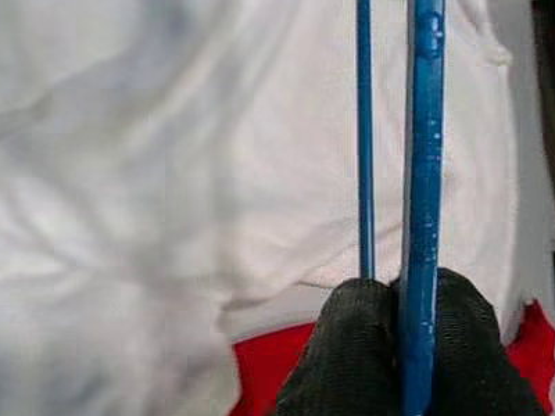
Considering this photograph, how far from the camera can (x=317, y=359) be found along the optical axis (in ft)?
0.229

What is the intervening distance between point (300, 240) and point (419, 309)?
19.2cm

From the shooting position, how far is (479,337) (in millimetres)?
69

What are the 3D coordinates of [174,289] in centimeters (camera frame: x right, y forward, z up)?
(-3.3, 18.6, -2.7)

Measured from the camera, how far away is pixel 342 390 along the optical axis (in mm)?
63

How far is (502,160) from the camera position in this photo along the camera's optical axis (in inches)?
20.39

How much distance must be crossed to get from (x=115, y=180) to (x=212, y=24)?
0.276 ft

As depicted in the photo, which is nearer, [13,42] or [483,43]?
[13,42]

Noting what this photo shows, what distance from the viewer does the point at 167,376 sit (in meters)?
0.171

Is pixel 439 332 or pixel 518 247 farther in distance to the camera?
pixel 518 247

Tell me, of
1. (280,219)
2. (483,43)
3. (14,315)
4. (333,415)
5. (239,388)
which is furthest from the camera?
(483,43)

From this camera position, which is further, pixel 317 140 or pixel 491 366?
pixel 317 140

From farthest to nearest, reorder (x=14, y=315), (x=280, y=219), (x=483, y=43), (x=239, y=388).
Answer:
(x=483, y=43) → (x=280, y=219) → (x=239, y=388) → (x=14, y=315)

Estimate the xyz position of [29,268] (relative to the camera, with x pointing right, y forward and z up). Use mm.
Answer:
(-63, 152, -16)

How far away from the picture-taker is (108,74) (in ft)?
0.620

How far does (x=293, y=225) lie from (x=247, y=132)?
0.151 feet

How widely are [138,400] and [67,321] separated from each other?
0.030 m

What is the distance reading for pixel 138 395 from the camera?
0.162m

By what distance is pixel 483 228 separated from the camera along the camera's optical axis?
0.450 m

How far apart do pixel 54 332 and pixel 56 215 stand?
0.107ft

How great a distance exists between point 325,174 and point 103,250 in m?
0.135

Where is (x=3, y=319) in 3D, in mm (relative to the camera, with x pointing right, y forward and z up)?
(-66, 144, -27)

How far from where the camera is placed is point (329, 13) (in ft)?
1.001
